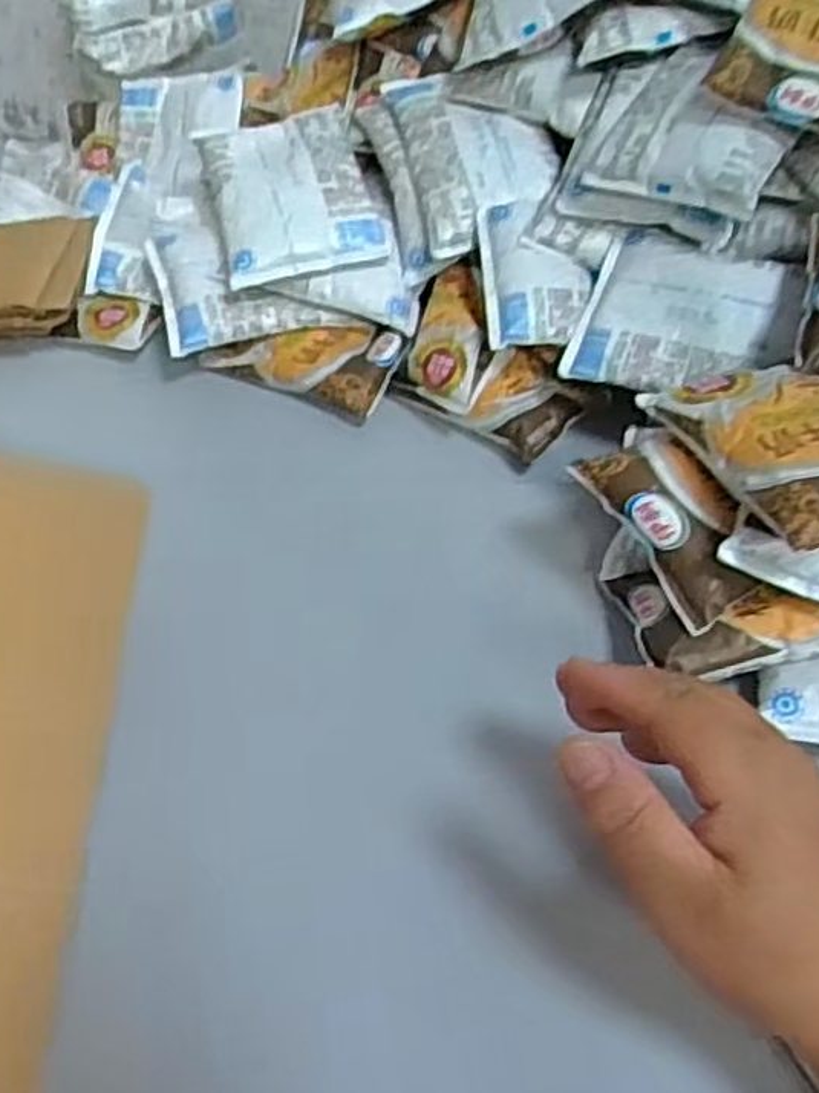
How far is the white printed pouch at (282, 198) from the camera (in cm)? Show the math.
Opposite edges: (225, 260), (388, 221)
Real size ~ 10.3 cm
Apparent size = sqrt((388 - 225)**2 + (260 - 221)**2) = 168 px
Focal length ~ 1050 px
Depth = focal length * real size / apparent size = 1050 * 10.3 / 168 = 64.4 cm
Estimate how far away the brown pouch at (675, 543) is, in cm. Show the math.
Opposite edges: (628, 432), (748, 594)
Real size ~ 9.0 cm
Apparent size = sqrt((748 - 628)**2 + (594 - 432)**2) = 202 px
Depth = focal length * real size / apparent size = 1050 * 9.0 / 202 = 46.8 cm
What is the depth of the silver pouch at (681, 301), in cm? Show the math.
Opposite edges: (582, 315), (801, 313)
Real size ~ 11.7 cm
Apparent size = sqrt((801 - 582)**2 + (315 - 313)**2) = 219 px
Depth = focal length * real size / apparent size = 1050 * 11.7 / 219 = 56.1 cm
